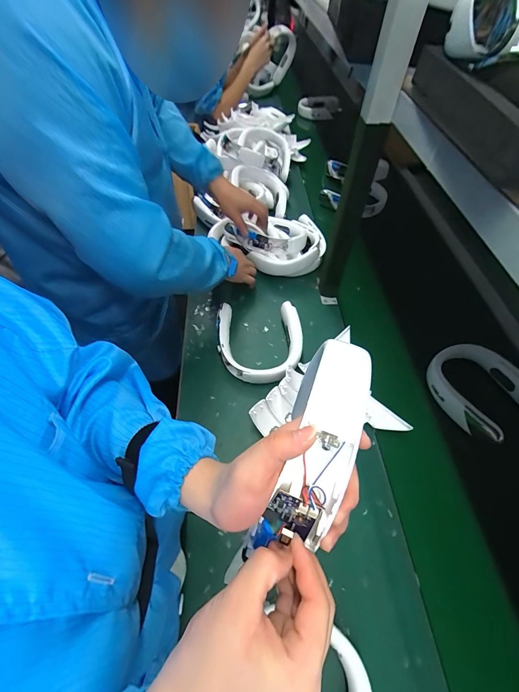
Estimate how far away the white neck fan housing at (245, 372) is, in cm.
68.9
